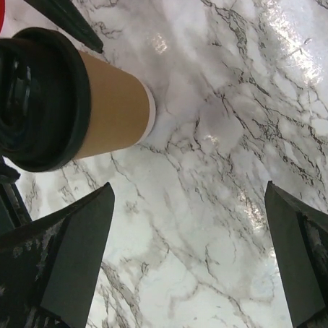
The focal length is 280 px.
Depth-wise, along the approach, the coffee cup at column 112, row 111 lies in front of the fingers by 0.063 metres.
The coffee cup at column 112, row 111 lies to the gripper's left.
